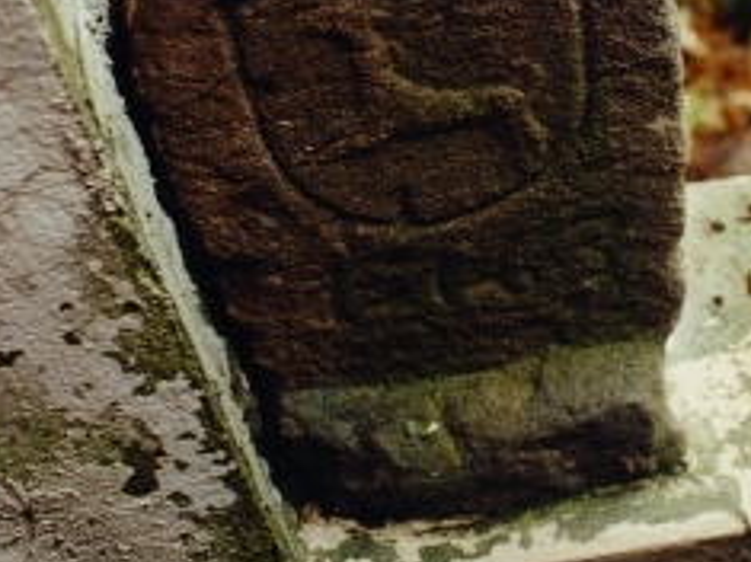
Question: How far into the scene is the carved stone boundary marker at 420,103, counting from the camera?
Answer: approximately 0.957 metres

Question: Checking: how far is the carved stone boundary marker at 420,103 from the carved shield at 420,75?
Answer: approximately 0.018 metres

Question: Give me the depth of the carved shield at 420,75.
Answer: approximately 0.948 metres

